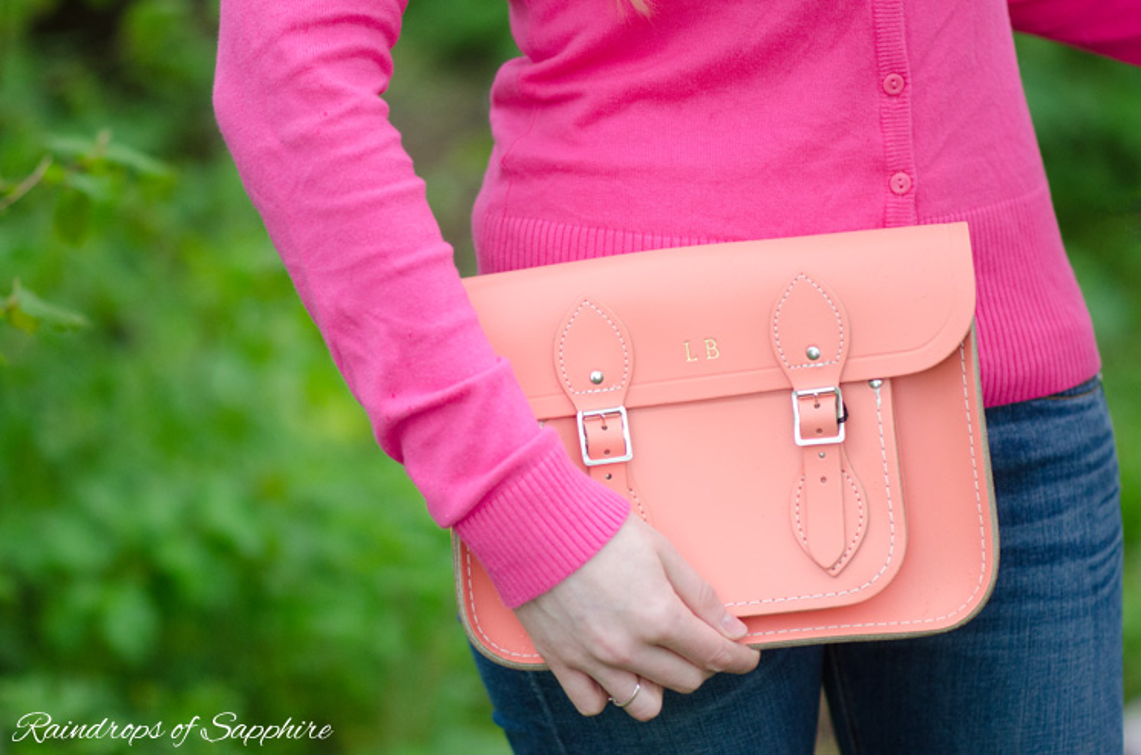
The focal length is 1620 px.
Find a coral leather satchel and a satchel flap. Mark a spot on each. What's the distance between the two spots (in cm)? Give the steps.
Coral leather satchel: pixel (768, 421), depth ≈ 90.6 cm
Satchel flap: pixel (735, 311), depth ≈ 90.6 cm
Offset across the image ≈ 6.4 cm
Depth offset = 90.6 - 90.6 = 0.0 cm
Total distance = √(offset across the image² + depth offset²) = √(6.4² + 0.0²) = 6.4 cm
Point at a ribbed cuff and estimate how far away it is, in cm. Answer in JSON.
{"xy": [541, 526], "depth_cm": 82.4}
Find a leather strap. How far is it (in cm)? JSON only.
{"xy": [815, 414], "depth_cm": 89.2}
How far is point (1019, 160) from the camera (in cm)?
96.6
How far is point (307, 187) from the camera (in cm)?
83.2
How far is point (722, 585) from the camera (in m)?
0.891
